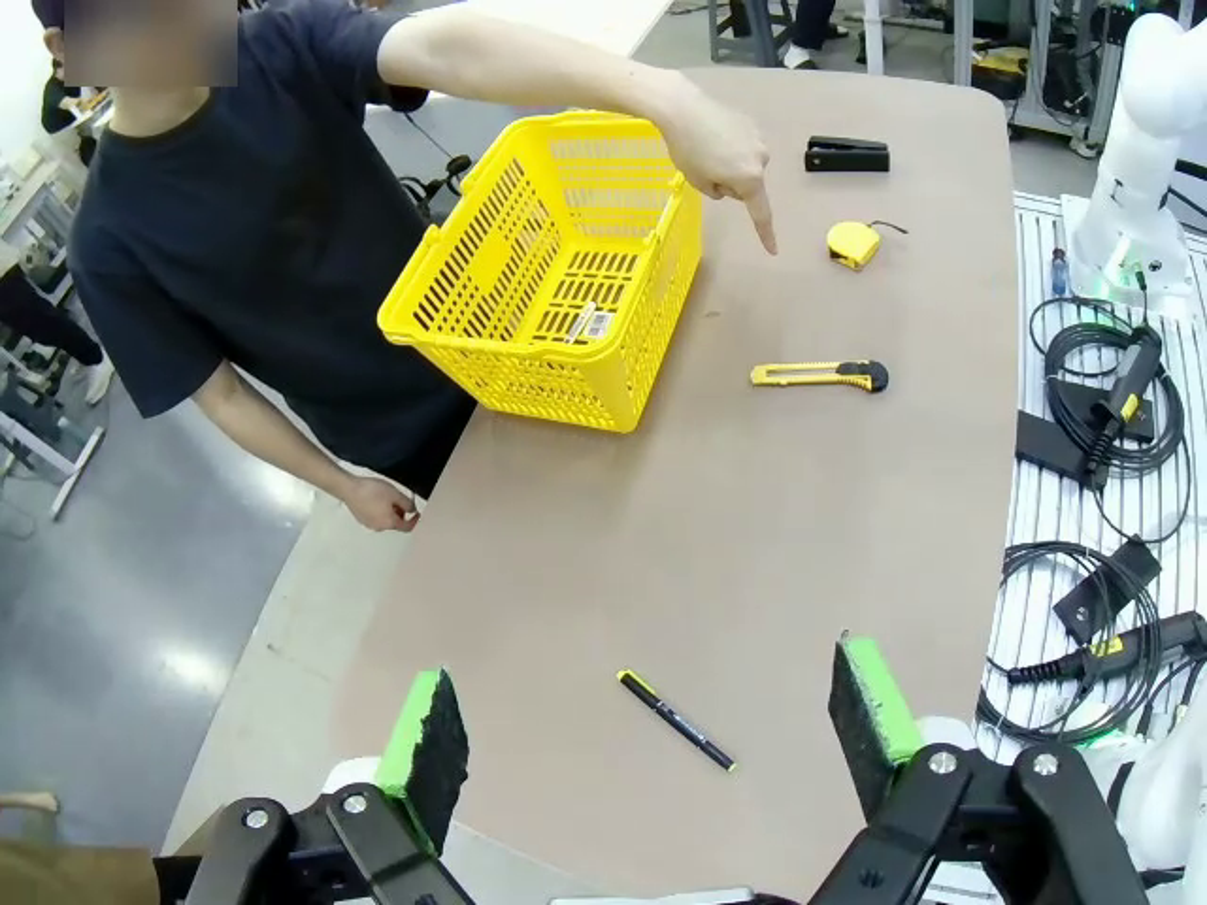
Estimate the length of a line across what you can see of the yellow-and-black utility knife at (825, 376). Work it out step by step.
True span ≈ 14.7 cm
Edges: (751, 376), (887, 376)
Span in pixels = 887 - 751 = 136 px
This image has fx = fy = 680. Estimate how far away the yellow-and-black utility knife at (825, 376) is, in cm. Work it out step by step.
Distance = focal length * true span / span in pixels = 680 * 14.7 / 136 = 73.5 cm
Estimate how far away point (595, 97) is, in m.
0.518
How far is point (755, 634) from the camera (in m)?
0.591
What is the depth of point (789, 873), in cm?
48.5
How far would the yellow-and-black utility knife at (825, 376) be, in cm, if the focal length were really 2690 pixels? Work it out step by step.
Distance = focal length * true span / span in pixels = 2690 * 14.7 / 136 = 290.8 cm
